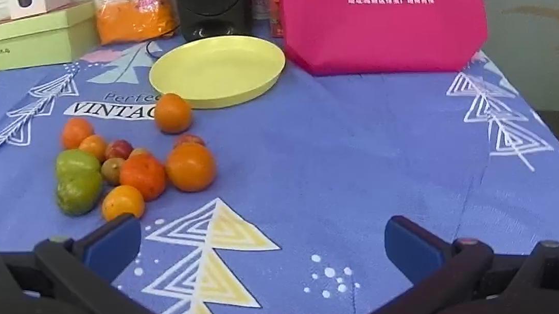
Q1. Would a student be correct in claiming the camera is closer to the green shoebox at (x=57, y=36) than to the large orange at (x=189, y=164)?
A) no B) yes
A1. A)

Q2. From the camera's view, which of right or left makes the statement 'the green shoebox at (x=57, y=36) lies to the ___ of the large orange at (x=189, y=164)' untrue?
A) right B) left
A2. A)

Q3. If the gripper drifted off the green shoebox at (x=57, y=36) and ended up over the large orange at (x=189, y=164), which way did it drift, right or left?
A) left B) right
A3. B)

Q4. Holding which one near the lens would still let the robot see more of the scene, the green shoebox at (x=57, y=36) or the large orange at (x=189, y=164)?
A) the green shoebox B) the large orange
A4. B)

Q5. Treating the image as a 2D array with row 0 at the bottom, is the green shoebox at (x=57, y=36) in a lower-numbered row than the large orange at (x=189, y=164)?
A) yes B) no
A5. B)

